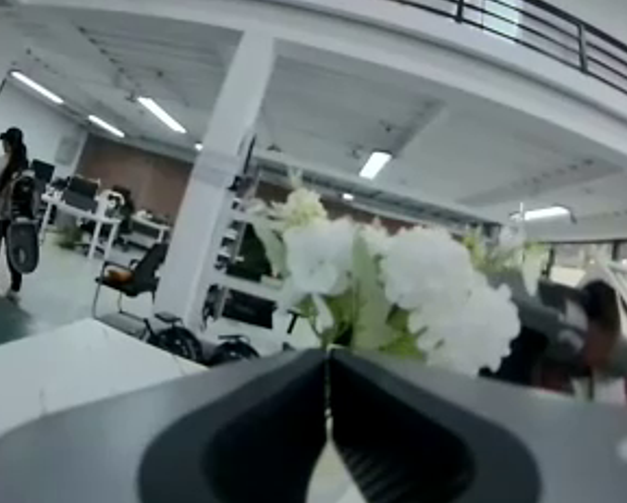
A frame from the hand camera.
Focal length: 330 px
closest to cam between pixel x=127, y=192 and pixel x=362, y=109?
pixel x=362, y=109
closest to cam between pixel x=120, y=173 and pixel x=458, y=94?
pixel x=458, y=94
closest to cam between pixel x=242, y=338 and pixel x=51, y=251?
pixel x=242, y=338
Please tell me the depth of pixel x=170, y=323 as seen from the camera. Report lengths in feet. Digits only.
6.0
